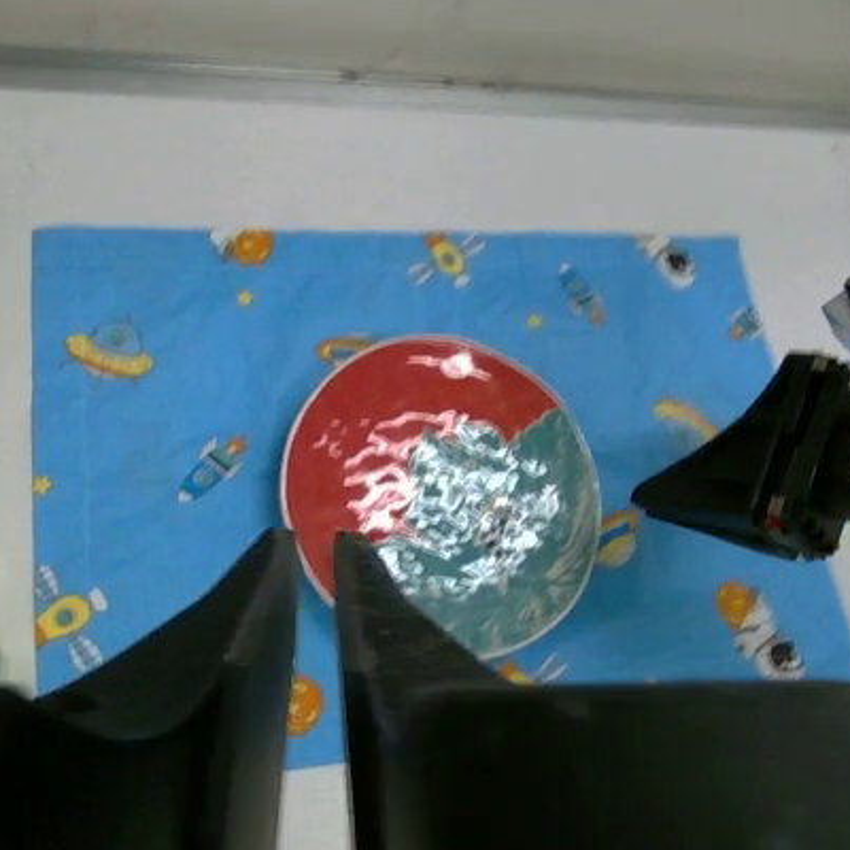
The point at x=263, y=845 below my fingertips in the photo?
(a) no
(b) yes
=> b
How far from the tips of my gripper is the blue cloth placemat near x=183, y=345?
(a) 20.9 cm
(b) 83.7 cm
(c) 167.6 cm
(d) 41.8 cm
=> d
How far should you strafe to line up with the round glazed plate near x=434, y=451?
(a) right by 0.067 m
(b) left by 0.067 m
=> a
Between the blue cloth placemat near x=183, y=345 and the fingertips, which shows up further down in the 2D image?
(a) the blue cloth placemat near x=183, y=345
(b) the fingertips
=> b
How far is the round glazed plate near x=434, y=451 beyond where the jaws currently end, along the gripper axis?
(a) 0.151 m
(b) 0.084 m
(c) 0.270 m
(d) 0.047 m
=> c
